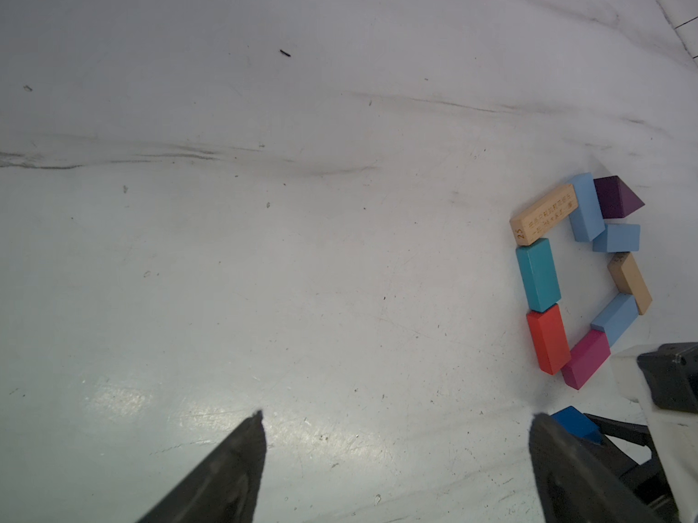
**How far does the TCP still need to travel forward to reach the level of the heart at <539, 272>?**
about 184 mm

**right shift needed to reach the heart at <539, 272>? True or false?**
true

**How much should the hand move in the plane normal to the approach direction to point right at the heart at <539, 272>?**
145 mm to the right, then 57 mm down

